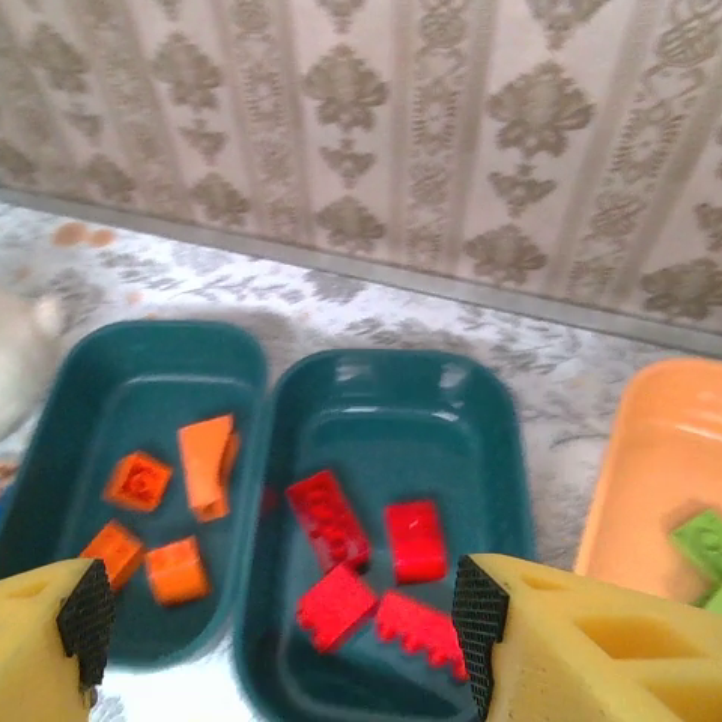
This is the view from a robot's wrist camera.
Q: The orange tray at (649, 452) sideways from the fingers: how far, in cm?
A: 26.1 centimeters to the right to line up with the orange tray at (649, 452).
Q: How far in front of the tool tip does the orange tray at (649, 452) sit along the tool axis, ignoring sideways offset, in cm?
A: Roughly 27.0 centimeters.
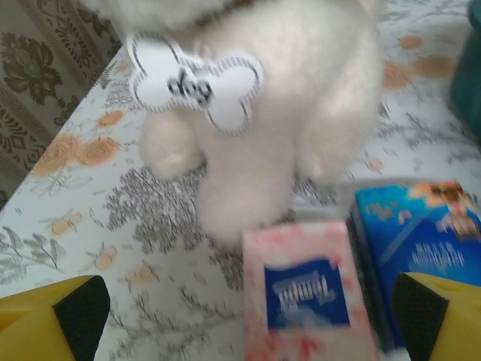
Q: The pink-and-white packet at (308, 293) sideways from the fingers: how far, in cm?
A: 2.6 centimeters to the right to line up with the pink-and-white packet at (308, 293).
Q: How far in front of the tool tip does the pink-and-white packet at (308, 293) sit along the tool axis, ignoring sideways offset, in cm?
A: Roughly 2.1 centimeters.
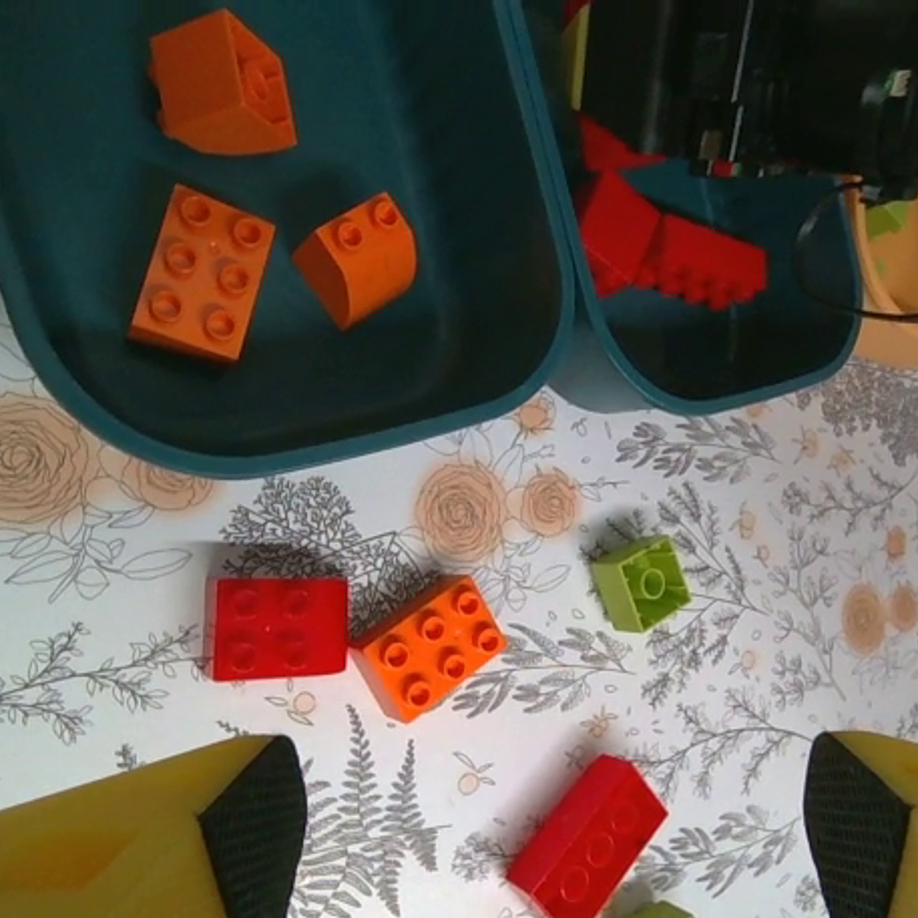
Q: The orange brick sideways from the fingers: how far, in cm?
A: 3.9 centimeters to the left to line up with the orange brick.
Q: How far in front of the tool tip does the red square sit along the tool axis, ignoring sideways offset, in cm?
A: Roughly 13.3 centimeters.
